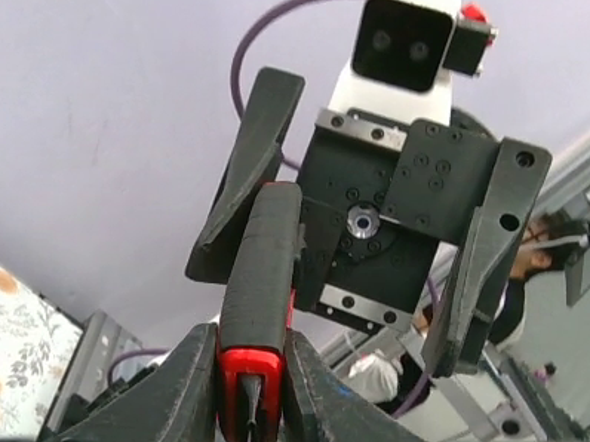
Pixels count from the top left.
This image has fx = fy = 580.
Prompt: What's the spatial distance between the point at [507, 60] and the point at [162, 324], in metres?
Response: About 0.592m

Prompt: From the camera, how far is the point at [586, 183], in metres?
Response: About 0.812m

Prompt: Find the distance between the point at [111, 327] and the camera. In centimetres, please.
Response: About 84.0cm

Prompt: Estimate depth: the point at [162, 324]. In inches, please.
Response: About 33.7in

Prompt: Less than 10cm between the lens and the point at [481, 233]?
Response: No

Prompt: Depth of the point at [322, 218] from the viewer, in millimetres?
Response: About 270mm

